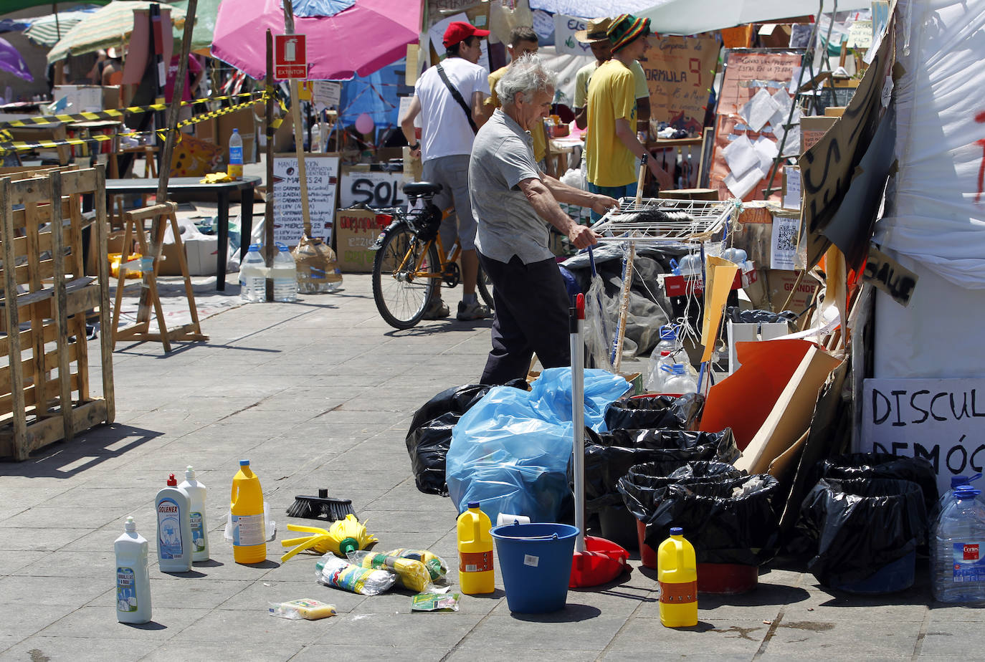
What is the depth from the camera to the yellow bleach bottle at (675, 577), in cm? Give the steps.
Opposite edges: (676, 527), (678, 627)
Physical span parallel to the image plane ~ 34.5 cm
Span in pixels = sqrt((678 - 676)**2 + (627 - 527)**2) = 100 px
Focal length ~ 2360 px
Distance from the camera = focal length * physical span / span in pixels = 2360 * 34.5 / 100 = 814.2 cm
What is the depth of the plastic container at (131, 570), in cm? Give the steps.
Opposite edges: (130, 516), (133, 623)
Physical span parallel to the image plane ~ 39.1 cm
Span in pixels = sqrt((133 - 130)**2 + (623 - 516)**2) = 107 px
Distance from the camera = focal length * physical span / span in pixels = 2360 * 39.1 / 107 = 862.4 cm
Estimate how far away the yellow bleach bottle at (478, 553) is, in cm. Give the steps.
Opposite edges: (473, 502), (478, 594)
Physical span parallel to the image plane ~ 34.9 cm
Span in pixels = sqrt((478 - 473)**2 + (594 - 502)**2) = 92 px
Distance from the camera = focal length * physical span / span in pixels = 2360 * 34.9 / 92 = 895.3 cm
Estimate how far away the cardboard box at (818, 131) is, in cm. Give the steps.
Opposite edges: (801, 118), (838, 118)
Physical span parallel to the image plane ~ 21.8 cm
Span in pixels = 838 - 801 = 37 px
Distance from the camera = focal length * physical span / span in pixels = 2360 * 21.8 / 37 = 1390.5 cm
